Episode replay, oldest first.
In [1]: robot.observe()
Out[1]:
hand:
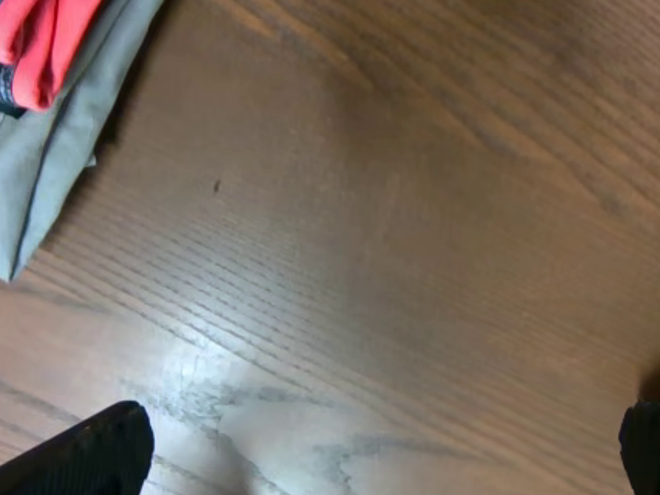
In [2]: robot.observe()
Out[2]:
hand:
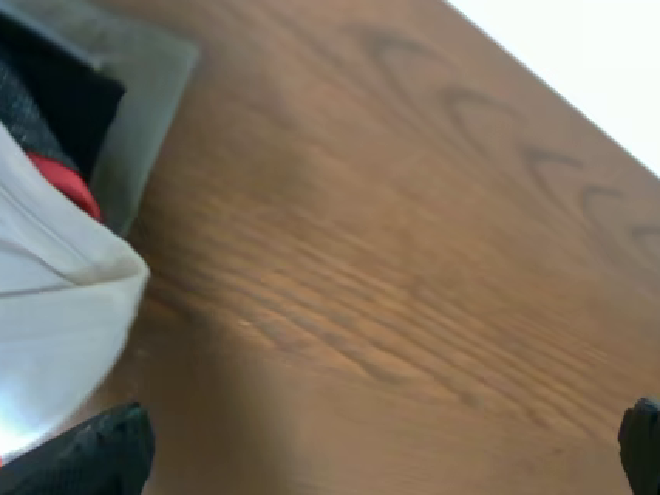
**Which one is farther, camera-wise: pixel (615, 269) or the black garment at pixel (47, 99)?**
pixel (615, 269)

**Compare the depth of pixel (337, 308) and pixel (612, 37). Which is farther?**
pixel (612, 37)

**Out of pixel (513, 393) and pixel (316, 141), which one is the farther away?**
pixel (513, 393)

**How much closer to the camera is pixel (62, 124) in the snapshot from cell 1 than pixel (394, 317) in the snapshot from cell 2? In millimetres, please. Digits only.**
111

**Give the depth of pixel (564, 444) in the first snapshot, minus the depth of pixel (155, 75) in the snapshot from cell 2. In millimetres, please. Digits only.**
46

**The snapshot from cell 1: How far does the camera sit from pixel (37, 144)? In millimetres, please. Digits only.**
255

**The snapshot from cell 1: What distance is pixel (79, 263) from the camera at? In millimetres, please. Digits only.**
303

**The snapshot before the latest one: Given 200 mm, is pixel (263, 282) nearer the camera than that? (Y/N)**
N.

